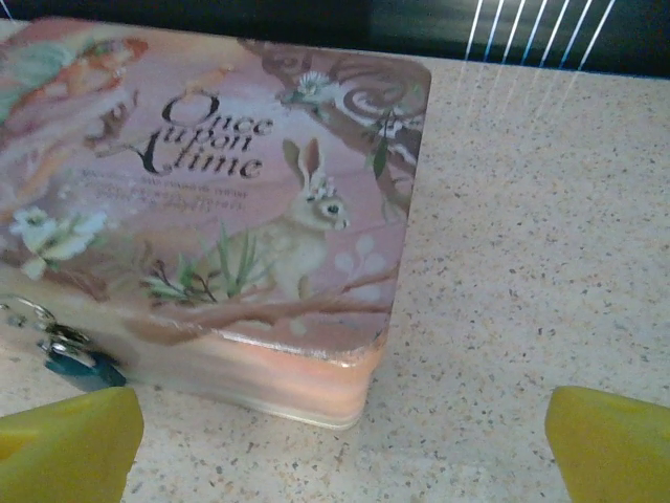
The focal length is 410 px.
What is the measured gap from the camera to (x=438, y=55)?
16.34 inches

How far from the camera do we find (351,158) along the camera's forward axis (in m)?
0.17

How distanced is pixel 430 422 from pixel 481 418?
24mm

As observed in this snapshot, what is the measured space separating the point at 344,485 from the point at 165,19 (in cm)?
47.4

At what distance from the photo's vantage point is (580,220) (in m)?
0.27

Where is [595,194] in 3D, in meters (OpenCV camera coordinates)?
(0.179, -0.042, 0.281)

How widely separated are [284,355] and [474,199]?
20.1 cm

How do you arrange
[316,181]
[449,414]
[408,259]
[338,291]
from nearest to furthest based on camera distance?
[338,291] < [316,181] < [449,414] < [408,259]

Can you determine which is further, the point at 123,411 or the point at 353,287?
the point at 353,287

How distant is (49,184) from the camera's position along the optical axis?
0.535 ft

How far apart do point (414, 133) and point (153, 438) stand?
18.2 cm

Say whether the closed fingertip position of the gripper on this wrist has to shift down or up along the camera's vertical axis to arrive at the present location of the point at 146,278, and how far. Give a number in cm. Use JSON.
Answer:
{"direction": "up", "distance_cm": 2.7}

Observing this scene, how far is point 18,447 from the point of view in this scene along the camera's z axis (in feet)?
0.23

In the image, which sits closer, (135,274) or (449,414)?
(135,274)

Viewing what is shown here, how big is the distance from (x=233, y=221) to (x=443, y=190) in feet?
0.58

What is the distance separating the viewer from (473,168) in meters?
0.30

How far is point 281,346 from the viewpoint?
122 millimetres

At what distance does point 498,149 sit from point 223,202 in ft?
0.77

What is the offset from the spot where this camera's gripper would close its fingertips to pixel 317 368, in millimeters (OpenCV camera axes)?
(-7, 0, 33)

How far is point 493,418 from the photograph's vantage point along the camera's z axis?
191mm

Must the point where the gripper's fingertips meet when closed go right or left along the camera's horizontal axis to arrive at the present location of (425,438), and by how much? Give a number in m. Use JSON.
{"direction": "right", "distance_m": 0.039}

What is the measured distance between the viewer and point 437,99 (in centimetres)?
35.0

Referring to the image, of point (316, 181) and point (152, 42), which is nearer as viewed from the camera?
point (316, 181)

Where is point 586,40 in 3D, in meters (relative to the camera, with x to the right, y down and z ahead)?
(0.235, -0.202, 0.381)

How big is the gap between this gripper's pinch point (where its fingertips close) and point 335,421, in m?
0.10

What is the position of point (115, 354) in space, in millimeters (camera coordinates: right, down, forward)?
(-90, 40, 165)

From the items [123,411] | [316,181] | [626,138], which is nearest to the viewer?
[123,411]
